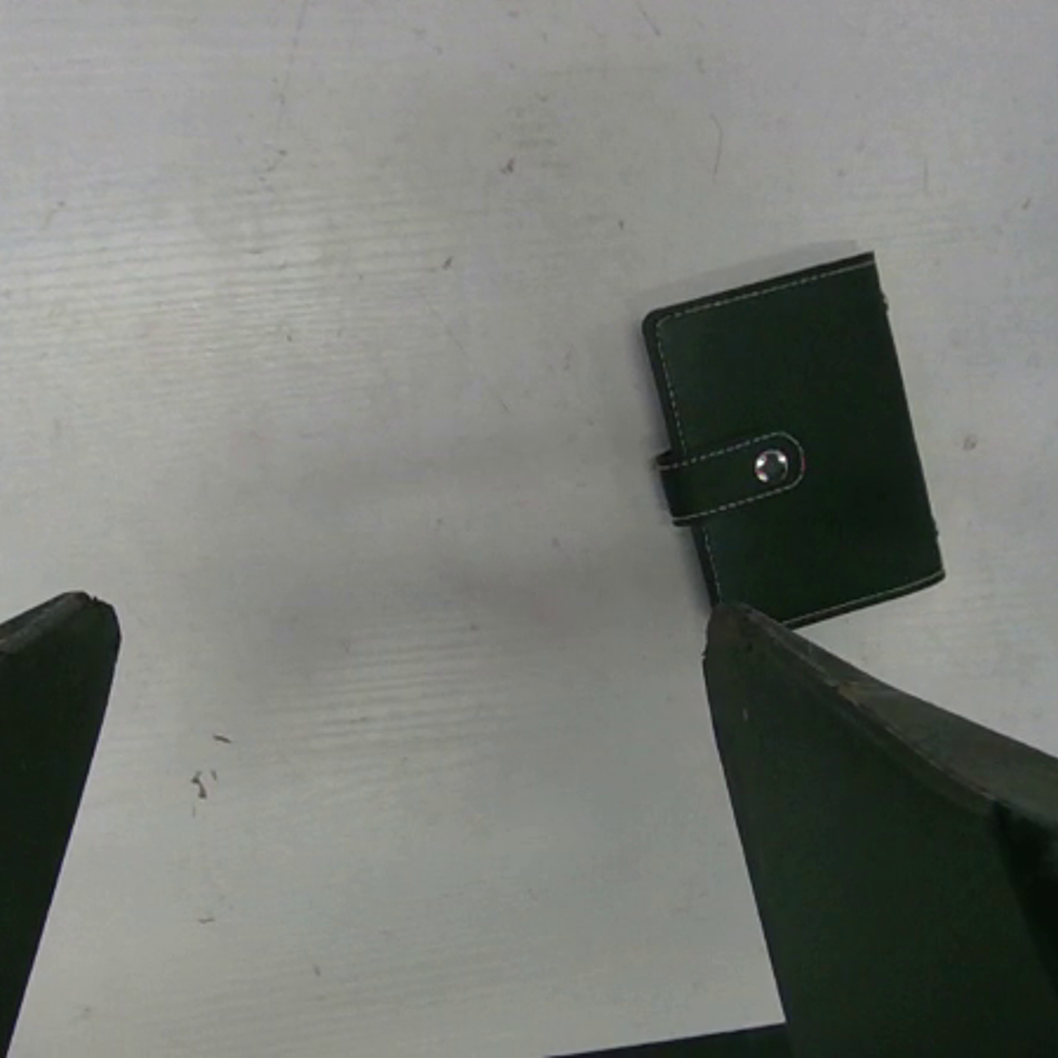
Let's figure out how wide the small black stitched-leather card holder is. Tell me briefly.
Maybe 7.8 cm.
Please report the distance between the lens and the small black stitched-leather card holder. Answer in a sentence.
I'd say 30.0 cm.
